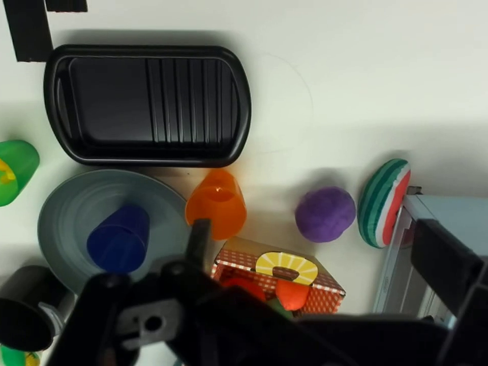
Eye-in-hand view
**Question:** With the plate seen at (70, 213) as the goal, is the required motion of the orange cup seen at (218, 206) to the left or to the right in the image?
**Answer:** left

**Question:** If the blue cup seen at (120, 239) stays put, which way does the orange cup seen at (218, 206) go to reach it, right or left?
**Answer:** left

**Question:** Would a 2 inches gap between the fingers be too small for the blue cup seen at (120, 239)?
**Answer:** Yep.

